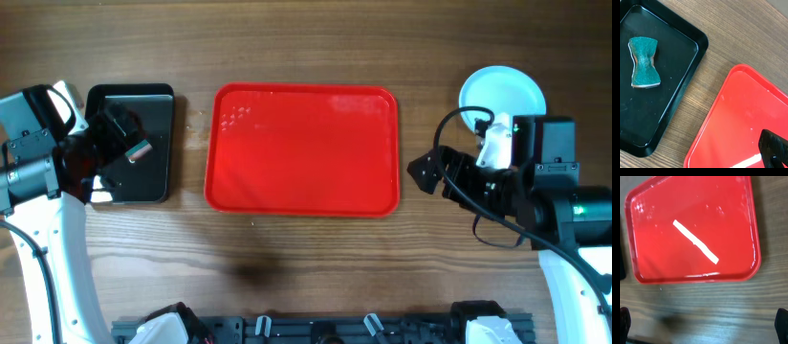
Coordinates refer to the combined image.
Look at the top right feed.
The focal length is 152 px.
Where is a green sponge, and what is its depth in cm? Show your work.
Position in the image: (643, 61)
Edges: (642, 36), (646, 87)
Span in the image = sqrt((646 - 642)^2 + (87 - 36)^2) = 51 px
Physical span: about 9.7 cm
Distance = focal length * physical span / span in the image = 152 * 9.7 / 51 = 28.9 cm
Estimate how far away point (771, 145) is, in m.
0.08
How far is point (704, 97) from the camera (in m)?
0.34
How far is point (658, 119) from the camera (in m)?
0.31
